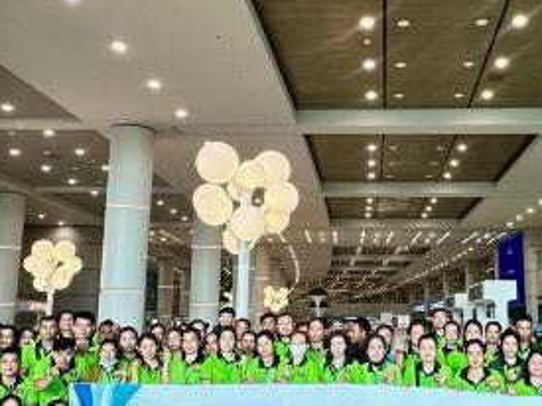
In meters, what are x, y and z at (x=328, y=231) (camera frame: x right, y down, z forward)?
(3.12, 1.50, 33.06)

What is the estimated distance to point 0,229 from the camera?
84.2ft

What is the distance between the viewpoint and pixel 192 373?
687 centimetres

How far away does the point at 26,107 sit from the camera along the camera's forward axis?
1657 centimetres

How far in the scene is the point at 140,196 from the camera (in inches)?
624

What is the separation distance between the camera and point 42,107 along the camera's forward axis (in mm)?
16452

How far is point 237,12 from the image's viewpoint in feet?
35.1

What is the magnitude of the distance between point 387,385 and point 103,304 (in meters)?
10.8

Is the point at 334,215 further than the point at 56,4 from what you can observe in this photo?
Yes

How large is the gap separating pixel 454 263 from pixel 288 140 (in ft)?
108

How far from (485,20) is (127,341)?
818 cm

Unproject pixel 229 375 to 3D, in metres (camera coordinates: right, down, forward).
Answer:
(-0.40, 1.84, 6.90)

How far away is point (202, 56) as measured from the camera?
40.9 ft

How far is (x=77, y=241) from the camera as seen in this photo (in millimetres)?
34838

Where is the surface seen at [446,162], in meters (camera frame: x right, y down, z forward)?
(5.97, -1.37, 20.74)

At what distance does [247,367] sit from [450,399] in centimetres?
231

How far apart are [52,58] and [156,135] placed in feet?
15.4

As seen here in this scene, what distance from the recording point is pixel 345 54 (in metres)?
12.9

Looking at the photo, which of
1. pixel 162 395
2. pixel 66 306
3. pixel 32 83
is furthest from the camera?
pixel 66 306

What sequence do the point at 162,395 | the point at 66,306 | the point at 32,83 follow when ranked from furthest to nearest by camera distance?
the point at 66,306, the point at 32,83, the point at 162,395

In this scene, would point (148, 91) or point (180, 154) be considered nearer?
point (148, 91)

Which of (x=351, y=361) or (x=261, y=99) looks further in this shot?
(x=261, y=99)

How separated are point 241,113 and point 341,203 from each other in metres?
12.7
